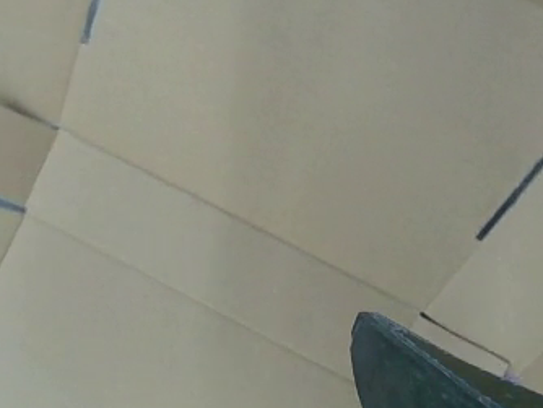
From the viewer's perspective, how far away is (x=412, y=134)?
14.11 inches

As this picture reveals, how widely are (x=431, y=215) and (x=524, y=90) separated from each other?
0.08m

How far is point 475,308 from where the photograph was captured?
0.40 metres

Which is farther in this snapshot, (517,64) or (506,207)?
(506,207)

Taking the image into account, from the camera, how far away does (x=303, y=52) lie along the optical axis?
34.7 cm

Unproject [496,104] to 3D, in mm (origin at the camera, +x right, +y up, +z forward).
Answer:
(112, 50, 342)

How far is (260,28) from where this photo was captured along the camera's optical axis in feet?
1.13

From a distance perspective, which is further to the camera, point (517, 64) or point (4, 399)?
point (4, 399)

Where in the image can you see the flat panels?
(278, 168)

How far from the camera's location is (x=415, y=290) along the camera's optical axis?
408 millimetres

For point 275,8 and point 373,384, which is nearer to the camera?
point 373,384

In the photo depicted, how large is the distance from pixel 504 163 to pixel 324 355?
0.536 feet

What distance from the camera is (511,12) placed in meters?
0.32

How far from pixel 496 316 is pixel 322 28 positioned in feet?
0.65

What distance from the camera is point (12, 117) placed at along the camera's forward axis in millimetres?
391

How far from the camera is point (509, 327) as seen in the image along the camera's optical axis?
1.303 ft

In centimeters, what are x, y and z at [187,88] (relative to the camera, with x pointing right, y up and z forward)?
(-4.9, 6.7, 36.9)

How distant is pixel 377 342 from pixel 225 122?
0.26 meters
